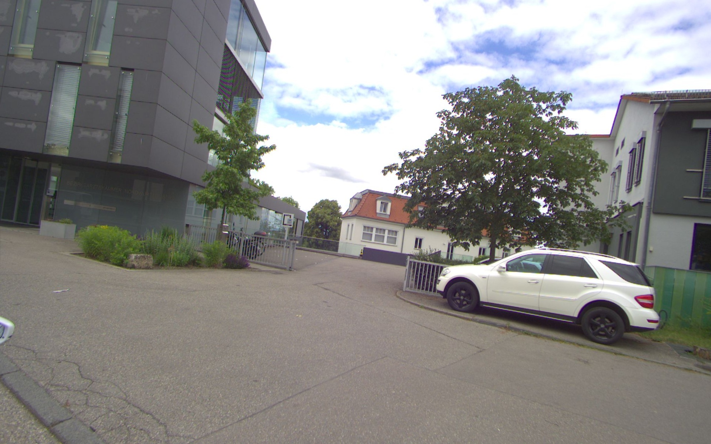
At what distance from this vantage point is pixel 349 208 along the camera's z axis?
44.0 m

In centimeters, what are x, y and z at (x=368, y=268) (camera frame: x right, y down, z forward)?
(66, 203, 2116)

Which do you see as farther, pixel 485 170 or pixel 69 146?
pixel 69 146

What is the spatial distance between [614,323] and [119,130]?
1533 centimetres

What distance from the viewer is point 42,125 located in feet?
42.0

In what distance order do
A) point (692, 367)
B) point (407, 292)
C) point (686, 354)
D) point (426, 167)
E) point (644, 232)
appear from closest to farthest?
1. point (692, 367)
2. point (686, 354)
3. point (407, 292)
4. point (426, 167)
5. point (644, 232)

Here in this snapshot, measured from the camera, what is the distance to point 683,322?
35.1 ft

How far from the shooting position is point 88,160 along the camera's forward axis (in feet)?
41.7

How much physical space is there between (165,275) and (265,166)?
236 inches

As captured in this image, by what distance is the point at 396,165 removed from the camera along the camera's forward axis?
44.1 feet

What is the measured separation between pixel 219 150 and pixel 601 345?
37.1 feet

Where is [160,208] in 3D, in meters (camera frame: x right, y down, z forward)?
(-8.54, -0.99, 15.86)

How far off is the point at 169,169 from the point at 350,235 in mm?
27824

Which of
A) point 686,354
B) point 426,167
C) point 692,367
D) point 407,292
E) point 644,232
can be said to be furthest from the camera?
point 644,232

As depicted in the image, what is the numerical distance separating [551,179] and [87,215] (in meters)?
18.3

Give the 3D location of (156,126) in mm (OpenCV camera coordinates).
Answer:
(-6885, -3495, 12556)

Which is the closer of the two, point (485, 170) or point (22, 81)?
point (485, 170)

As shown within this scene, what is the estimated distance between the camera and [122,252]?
29.0 ft

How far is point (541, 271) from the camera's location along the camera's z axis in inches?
320

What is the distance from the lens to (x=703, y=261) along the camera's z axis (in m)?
16.4

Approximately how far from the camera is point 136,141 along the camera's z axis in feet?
40.8

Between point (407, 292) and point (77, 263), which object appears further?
point (407, 292)

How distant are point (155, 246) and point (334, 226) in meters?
58.2
